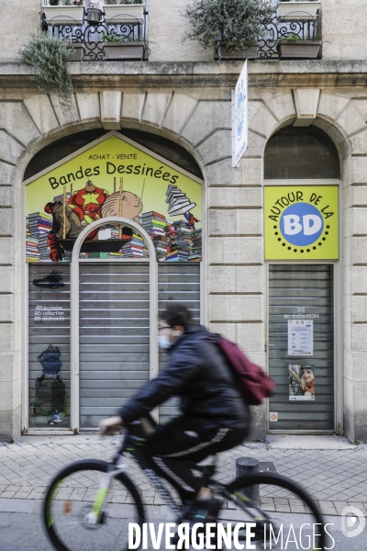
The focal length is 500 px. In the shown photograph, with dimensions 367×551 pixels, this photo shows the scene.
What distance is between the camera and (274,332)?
7.80 meters

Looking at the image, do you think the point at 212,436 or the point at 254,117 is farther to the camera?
the point at 254,117

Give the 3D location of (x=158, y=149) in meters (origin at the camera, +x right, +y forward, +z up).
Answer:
(-0.40, 7.90, 1.98)

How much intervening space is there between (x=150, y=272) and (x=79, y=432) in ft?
8.82

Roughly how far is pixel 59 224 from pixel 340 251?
4344 millimetres

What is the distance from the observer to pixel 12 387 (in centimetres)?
729

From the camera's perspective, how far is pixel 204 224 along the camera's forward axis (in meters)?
7.73

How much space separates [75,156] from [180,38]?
2415mm

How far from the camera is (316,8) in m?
7.72

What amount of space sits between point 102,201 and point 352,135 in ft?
12.8

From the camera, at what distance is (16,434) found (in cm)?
737

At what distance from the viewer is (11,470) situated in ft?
19.9

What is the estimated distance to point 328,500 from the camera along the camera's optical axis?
206 inches

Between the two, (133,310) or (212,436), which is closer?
(212,436)

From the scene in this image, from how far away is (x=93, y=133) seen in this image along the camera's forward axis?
790cm

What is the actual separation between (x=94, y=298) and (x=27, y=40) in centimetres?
403

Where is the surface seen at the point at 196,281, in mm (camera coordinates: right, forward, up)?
(207, 7828, -93)

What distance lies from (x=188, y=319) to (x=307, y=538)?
5.97 feet

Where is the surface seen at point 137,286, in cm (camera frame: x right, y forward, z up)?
(-72, 784, -16)

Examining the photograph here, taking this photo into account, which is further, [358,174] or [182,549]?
[358,174]

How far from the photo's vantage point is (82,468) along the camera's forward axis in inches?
139
